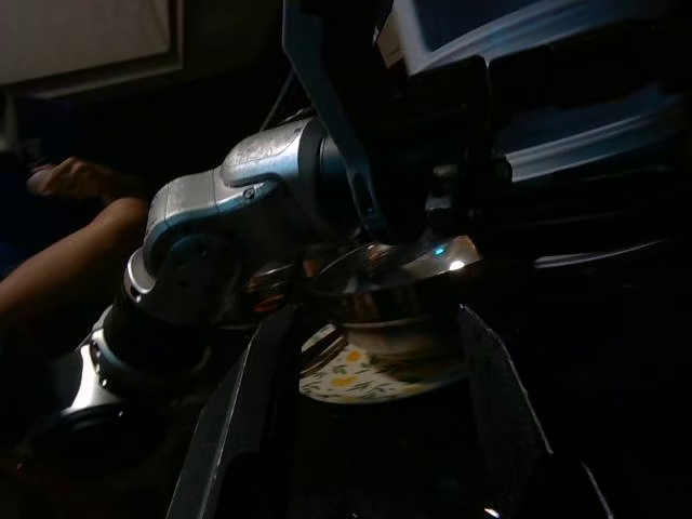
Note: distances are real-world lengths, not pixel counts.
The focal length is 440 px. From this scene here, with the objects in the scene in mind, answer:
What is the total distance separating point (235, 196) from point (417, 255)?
0.21m

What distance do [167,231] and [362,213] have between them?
0.10 meters

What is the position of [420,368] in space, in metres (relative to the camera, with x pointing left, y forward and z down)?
(-0.054, 0.305, 0.082)

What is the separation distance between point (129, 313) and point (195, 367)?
5.0cm

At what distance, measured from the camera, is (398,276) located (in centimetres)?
35.9

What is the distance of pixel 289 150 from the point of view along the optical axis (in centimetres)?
18.0

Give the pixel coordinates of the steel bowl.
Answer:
(396, 288)

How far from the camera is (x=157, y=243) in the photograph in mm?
213

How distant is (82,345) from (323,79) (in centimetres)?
21.8

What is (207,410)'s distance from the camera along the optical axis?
74mm

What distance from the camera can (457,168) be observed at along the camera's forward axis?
0.14m

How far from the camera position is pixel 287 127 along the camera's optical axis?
0.636 ft

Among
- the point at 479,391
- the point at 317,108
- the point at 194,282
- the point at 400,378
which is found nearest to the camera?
the point at 479,391

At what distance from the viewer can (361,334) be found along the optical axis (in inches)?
12.17

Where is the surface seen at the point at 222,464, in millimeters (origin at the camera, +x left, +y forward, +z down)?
(17, 63, 31)

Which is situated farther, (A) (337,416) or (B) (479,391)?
(A) (337,416)

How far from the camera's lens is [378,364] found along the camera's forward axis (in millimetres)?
331

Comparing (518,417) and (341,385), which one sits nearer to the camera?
(518,417)
